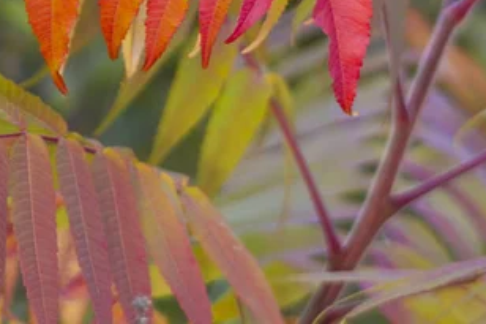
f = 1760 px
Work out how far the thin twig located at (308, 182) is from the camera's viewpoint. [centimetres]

roughly 75.7 cm

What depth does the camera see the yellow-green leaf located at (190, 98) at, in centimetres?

roughly 75.7 cm

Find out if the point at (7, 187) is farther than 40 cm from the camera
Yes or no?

yes

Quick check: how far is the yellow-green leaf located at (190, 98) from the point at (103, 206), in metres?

roughly 0.136 m

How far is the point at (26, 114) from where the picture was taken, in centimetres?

roughly 64.3 cm

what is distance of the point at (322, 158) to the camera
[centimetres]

roughly 99.8 cm

